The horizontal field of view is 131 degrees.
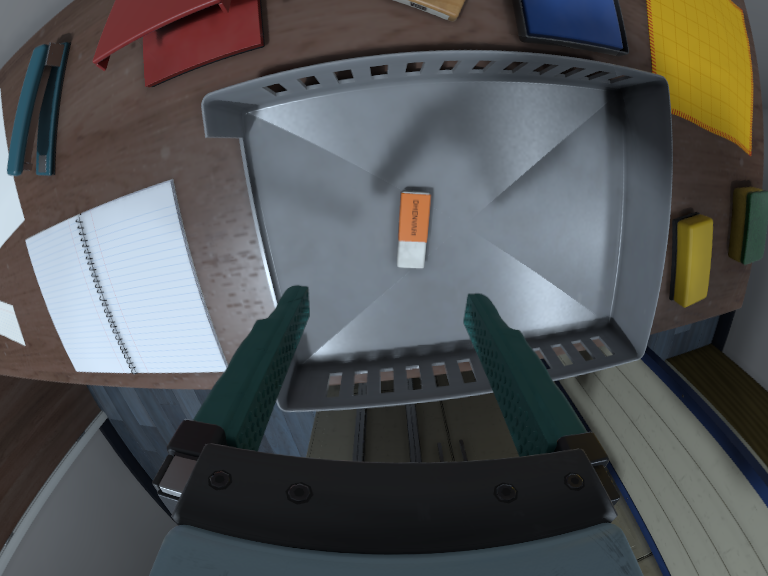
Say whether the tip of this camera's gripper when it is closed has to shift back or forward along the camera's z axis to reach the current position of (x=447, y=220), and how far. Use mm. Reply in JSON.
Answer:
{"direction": "forward", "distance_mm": 100}

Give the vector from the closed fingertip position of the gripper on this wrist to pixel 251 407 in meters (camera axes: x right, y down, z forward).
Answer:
(-0.039, 0.025, -0.084)

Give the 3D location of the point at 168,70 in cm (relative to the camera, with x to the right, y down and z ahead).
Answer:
(-18.4, -18.6, 20.4)

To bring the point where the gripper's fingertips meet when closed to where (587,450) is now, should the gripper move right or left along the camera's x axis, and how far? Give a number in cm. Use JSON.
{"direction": "right", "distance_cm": 5.0}

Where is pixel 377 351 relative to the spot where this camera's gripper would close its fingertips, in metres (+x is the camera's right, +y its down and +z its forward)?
(-0.008, 0.052, 0.148)

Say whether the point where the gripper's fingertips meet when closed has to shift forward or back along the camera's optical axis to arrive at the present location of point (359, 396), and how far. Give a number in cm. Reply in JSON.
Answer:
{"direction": "forward", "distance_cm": 10.8}

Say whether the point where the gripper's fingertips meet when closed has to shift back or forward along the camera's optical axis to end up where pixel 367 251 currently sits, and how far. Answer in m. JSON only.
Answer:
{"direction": "forward", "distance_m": 0.110}

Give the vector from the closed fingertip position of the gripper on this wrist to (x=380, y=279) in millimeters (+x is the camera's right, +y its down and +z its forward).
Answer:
(-5, -16, 120)

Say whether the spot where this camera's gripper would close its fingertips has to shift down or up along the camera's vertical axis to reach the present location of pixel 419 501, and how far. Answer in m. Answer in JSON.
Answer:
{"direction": "down", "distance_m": 0.028}

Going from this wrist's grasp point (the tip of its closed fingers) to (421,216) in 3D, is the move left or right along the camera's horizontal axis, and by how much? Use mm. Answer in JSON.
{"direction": "right", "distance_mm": 27}

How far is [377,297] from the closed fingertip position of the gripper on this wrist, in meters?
0.127

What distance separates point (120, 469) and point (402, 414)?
1.991 meters

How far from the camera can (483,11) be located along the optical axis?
202mm

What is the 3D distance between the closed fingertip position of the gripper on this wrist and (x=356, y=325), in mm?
142

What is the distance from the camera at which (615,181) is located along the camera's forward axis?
0.251 meters

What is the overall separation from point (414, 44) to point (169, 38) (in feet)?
0.695

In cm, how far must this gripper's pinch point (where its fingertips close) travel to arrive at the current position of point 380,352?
15.8

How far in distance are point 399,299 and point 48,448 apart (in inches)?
80.85

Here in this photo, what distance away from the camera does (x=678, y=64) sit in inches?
7.84

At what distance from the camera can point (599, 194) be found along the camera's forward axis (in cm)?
25.7
